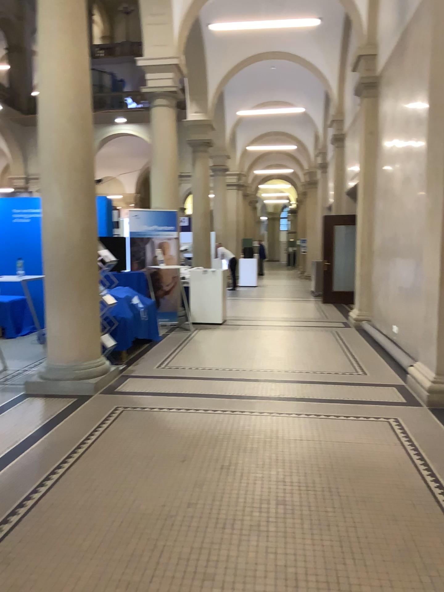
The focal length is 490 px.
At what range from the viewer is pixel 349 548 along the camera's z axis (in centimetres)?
231

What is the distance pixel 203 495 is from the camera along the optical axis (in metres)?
2.80

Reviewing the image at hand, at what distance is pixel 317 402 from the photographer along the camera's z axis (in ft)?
14.5

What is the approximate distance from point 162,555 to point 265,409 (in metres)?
2.09

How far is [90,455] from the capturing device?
3.32m

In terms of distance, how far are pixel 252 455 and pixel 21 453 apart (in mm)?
1583

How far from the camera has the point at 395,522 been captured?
2504 mm

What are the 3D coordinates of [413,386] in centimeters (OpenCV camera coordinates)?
(186, 93, 474)

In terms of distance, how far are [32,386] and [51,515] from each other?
7.82 ft

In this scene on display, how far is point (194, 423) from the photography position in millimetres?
3918

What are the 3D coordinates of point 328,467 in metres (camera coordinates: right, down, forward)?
(0.68, 1.13, 3.13)

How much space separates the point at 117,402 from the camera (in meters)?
4.43

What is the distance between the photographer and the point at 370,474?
3031 mm

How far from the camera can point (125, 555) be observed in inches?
89.4

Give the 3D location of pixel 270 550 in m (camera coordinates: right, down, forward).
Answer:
(0.23, 1.23, 2.31)
